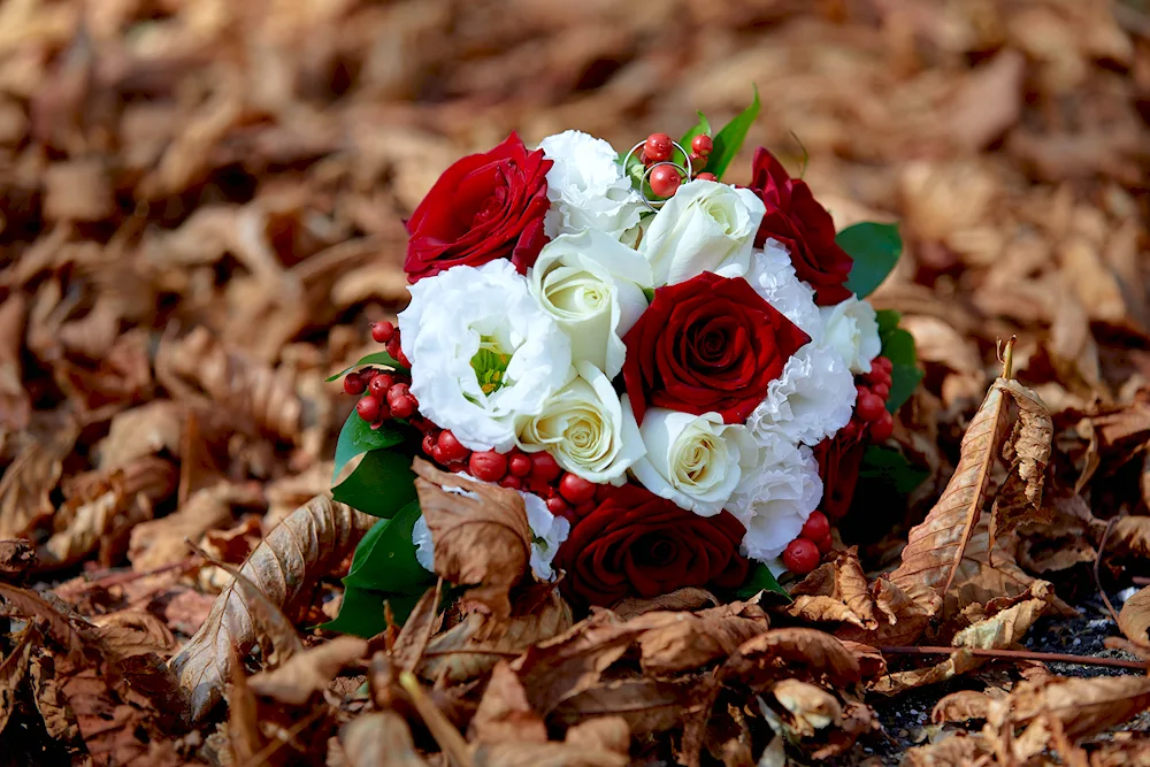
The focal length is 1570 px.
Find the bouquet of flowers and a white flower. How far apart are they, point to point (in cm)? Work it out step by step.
Bouquet of flowers: at (629, 367), depth ≈ 59.9 cm
White flower: at (482, 353), depth ≈ 60.5 cm
Gap across the image ≈ 5.7 cm
Depth gap = 60.5 - 59.9 = 0.6 cm
Total distance = √(gap across the image² + depth gap²) = √(5.7² + 0.6²) = 5.7 cm
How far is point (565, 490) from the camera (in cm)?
59.5
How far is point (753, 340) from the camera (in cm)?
60.6
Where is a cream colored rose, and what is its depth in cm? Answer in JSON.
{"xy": [592, 293], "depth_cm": 59.5}
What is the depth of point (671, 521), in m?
0.606
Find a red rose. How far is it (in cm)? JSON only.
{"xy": [646, 550], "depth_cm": 61.8}
